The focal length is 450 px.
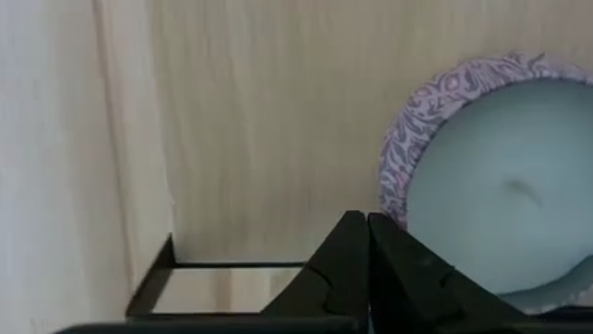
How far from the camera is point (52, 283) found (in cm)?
33.3

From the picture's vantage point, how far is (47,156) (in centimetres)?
30.2

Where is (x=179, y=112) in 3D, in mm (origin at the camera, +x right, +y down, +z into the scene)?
(-75, -35, 290)

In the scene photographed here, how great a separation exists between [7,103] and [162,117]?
9.7cm

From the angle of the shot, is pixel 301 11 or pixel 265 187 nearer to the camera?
pixel 301 11

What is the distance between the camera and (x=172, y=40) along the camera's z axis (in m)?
0.28

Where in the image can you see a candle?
(519,190)

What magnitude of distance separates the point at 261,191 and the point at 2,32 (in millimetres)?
185

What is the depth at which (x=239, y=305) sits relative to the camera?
333 mm

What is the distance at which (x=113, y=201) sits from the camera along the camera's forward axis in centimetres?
31.1

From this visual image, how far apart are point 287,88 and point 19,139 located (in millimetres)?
177

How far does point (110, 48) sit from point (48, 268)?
6.49 inches

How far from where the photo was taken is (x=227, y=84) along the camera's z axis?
284 mm

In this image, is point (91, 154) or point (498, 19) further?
point (91, 154)

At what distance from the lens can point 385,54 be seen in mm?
274

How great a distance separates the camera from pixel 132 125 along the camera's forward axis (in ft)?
0.96

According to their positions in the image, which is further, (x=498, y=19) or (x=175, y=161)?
(x=175, y=161)

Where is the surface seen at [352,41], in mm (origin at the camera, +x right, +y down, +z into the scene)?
(35, -78, 272)
